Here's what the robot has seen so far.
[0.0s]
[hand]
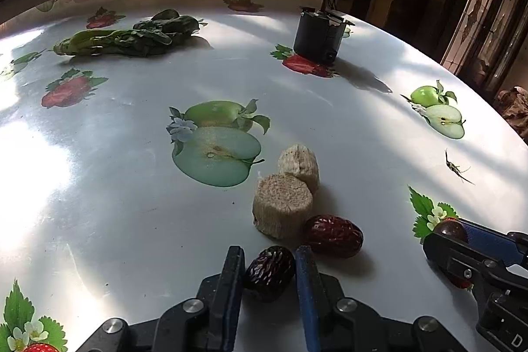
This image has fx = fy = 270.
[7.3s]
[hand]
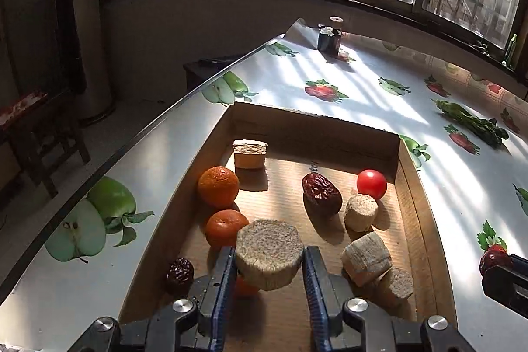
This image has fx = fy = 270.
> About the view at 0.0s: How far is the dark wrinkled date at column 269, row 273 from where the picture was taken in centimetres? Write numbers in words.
eleven centimetres
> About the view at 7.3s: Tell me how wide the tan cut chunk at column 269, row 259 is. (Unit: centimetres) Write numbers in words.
three centimetres
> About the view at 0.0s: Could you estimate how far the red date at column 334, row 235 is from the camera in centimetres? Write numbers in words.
thirteen centimetres
